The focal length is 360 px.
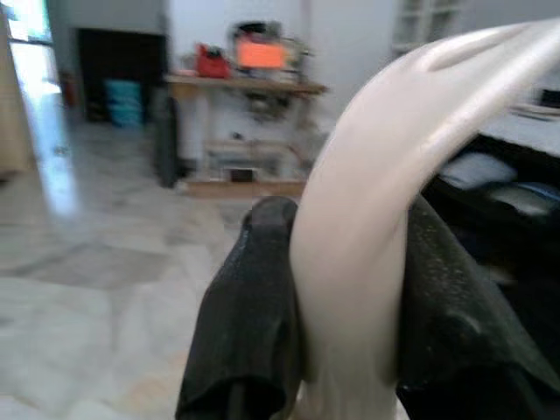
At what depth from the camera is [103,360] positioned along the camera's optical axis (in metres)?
0.983

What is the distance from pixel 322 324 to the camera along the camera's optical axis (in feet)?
0.200

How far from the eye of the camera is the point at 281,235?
69mm

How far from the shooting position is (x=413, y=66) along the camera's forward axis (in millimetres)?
67

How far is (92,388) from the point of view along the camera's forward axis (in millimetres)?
914

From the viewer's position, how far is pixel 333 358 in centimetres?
6.3

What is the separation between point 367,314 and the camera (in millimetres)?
59

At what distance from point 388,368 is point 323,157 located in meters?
0.041

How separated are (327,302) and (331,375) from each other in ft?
0.055

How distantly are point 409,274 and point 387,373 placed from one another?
0.068 ft

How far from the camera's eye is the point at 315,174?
64 mm

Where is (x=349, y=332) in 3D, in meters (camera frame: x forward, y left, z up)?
(0.060, -0.012, -0.022)

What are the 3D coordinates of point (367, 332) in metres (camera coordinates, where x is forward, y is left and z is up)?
(0.060, -0.015, -0.022)

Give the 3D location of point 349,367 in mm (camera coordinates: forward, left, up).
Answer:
(64, -13, -30)

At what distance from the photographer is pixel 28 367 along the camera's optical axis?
946mm
